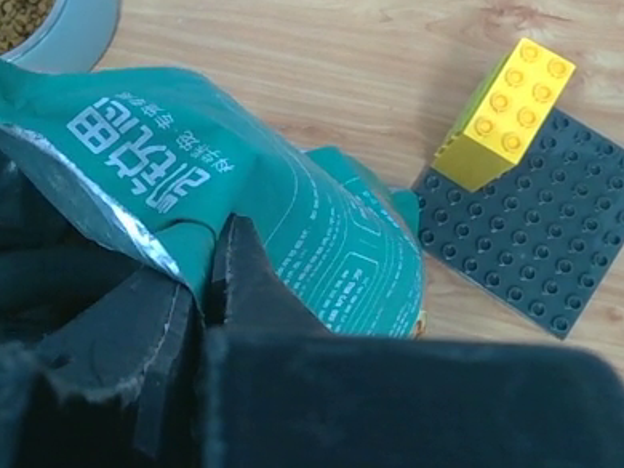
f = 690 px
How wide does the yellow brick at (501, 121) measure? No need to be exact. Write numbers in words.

four centimetres

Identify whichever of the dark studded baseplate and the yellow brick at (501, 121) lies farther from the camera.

the dark studded baseplate

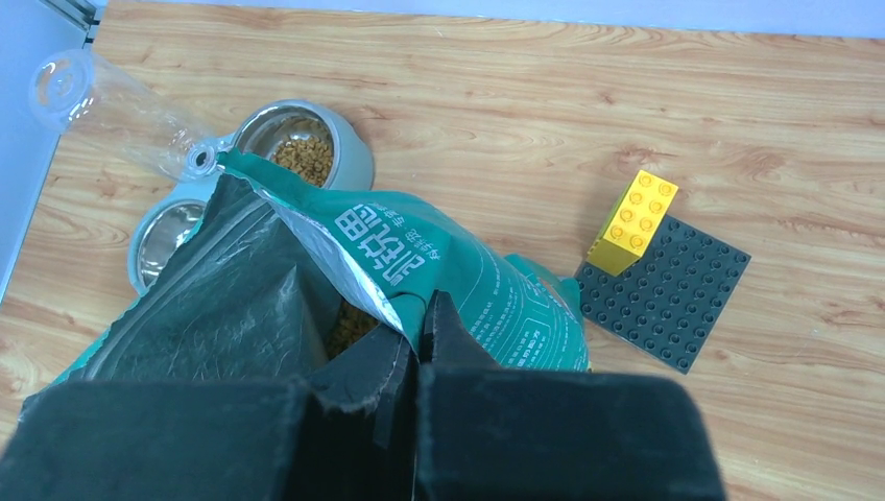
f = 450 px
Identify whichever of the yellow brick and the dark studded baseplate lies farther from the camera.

the dark studded baseplate

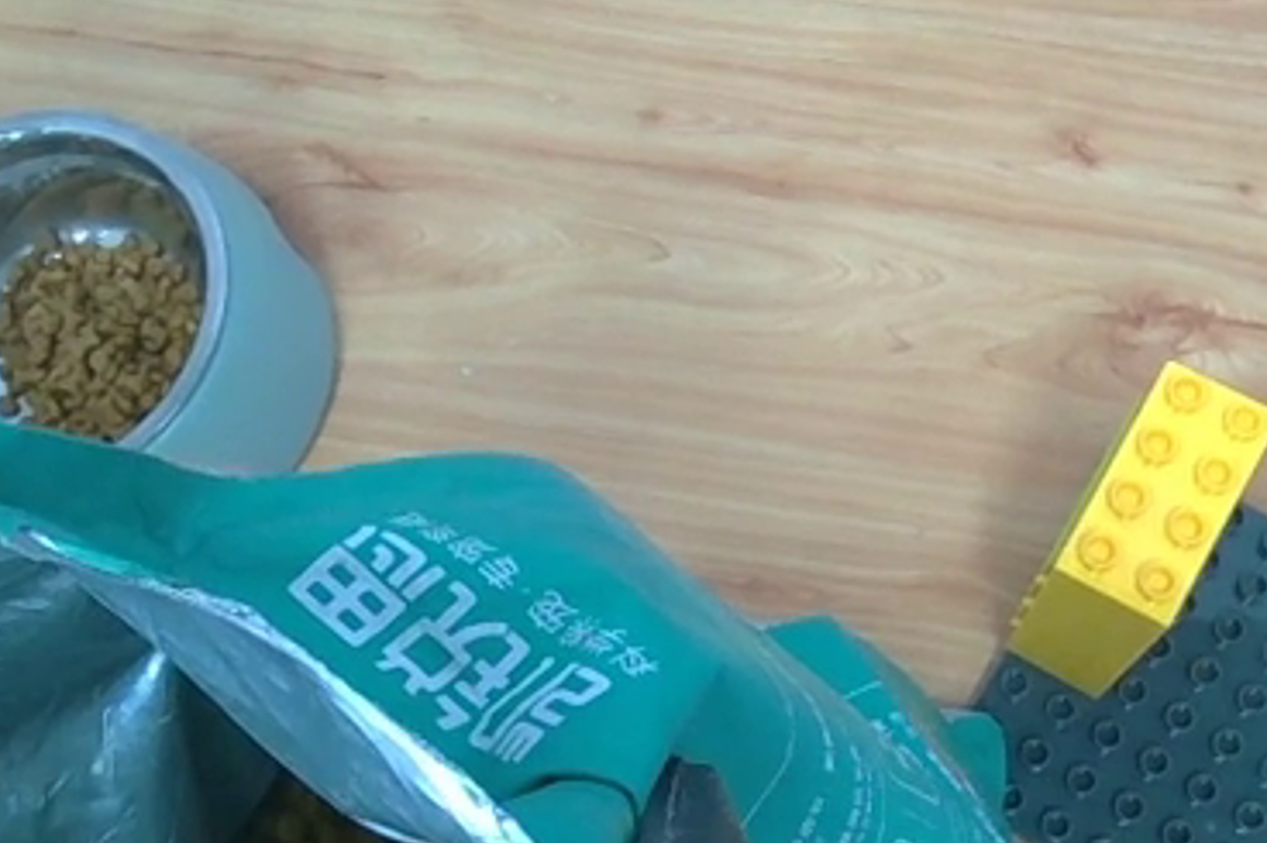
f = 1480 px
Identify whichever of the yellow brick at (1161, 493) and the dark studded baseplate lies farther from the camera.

the dark studded baseplate

